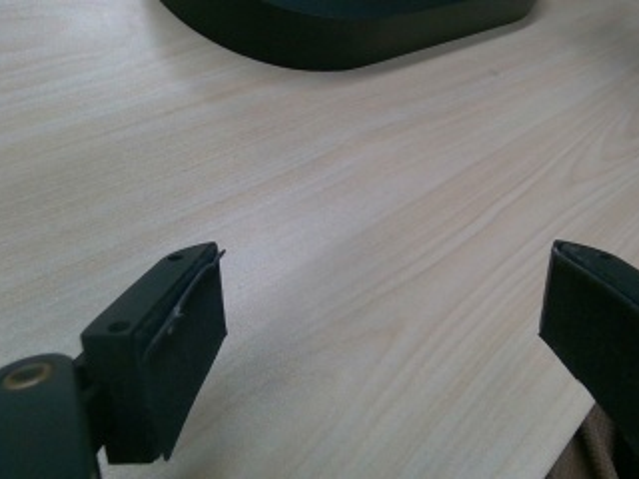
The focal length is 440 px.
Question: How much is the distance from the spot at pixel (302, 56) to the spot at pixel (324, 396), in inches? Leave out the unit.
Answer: 5.9

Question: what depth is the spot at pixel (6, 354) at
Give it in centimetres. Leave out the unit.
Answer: 12.2

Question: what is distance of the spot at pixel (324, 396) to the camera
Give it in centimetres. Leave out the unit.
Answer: 13.9

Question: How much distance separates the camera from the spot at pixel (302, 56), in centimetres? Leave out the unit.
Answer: 20.3

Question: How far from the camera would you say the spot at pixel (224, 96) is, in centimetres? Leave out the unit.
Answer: 18.8

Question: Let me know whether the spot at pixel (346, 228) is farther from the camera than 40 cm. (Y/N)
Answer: N

